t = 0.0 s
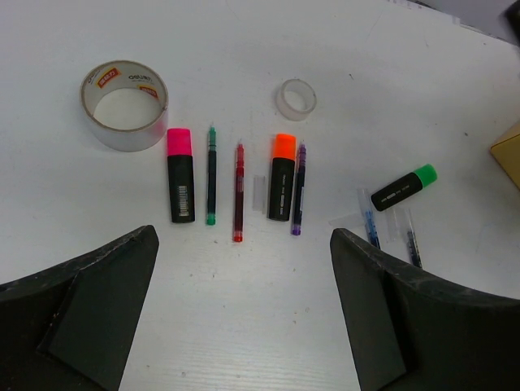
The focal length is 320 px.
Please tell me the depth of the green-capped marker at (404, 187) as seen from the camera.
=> ~41.3 cm
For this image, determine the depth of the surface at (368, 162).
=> ~42.7 cm
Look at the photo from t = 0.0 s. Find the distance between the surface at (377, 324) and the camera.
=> ~9.4 cm
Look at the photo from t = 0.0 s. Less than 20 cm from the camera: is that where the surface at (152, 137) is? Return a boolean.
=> False
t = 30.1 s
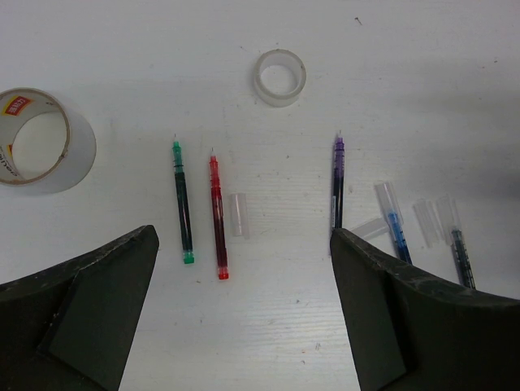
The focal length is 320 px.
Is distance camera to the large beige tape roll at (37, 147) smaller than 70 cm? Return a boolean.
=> True
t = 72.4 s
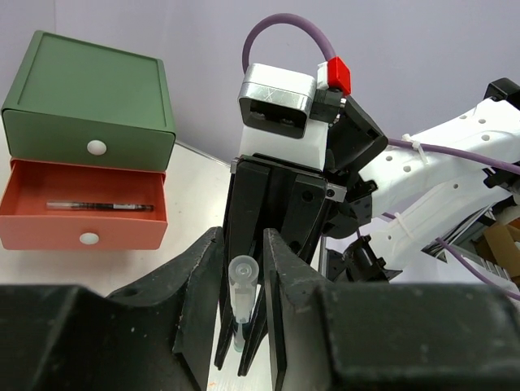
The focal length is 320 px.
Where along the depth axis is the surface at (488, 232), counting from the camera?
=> ~227.7 cm
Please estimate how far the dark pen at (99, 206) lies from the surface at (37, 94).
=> ~16.3 cm
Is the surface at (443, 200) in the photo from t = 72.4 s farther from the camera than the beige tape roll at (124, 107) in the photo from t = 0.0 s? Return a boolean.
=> True
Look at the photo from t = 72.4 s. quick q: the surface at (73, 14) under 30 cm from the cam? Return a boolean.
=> False
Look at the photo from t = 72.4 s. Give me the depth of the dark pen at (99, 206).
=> ~45.7 cm
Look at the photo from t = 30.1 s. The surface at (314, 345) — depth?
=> ~29.5 cm
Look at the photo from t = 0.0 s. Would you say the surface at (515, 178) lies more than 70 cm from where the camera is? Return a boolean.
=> False
